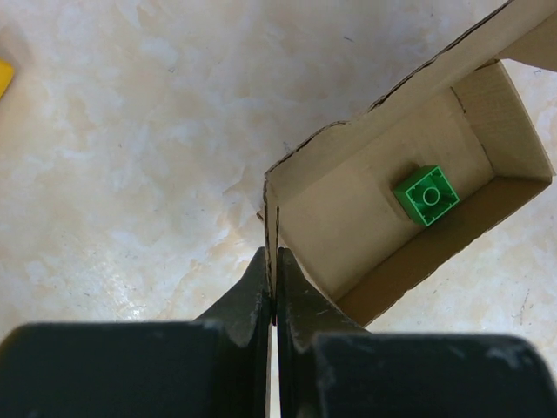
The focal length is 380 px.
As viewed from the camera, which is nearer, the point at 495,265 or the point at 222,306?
the point at 222,306

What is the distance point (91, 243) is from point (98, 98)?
4.00 inches

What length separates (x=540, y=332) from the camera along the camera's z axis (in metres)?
0.328

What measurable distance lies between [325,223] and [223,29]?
6.16 inches

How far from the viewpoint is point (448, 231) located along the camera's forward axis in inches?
11.04

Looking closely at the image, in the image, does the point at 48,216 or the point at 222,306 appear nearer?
the point at 222,306

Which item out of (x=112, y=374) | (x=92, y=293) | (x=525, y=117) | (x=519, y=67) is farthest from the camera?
(x=519, y=67)

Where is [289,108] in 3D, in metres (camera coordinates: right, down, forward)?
(0.008, -0.073, 0.274)

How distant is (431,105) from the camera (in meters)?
0.282

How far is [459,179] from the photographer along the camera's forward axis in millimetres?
294

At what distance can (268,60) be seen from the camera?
267 mm

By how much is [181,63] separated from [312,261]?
0.171 m

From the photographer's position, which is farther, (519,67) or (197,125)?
(519,67)

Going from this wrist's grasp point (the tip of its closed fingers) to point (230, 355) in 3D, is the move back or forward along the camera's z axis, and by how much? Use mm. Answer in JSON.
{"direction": "back", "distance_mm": 110}

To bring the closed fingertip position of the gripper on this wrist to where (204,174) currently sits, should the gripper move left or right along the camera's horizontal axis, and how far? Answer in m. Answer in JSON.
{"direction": "left", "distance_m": 0.052}

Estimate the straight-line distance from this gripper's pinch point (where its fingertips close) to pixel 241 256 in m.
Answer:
0.138

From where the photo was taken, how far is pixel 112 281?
0.273m

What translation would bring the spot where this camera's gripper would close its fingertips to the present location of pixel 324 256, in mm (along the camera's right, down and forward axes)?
(36, 17, 137)

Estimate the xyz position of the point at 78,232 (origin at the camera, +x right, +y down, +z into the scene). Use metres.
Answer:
(-0.142, 0.016, 0.265)

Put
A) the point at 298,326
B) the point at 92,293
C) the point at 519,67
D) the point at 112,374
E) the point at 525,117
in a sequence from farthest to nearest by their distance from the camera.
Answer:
the point at 519,67 > the point at 92,293 > the point at 525,117 > the point at 298,326 > the point at 112,374

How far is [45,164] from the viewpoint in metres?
0.256

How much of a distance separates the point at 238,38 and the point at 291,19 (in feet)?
0.134

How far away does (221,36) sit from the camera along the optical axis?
0.261 m

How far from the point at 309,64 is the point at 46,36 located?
179mm

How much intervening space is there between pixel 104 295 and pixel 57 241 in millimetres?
51

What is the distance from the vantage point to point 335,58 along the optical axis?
273 millimetres

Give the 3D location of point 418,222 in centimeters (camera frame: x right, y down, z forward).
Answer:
(10.6, 1.0, 28.6)
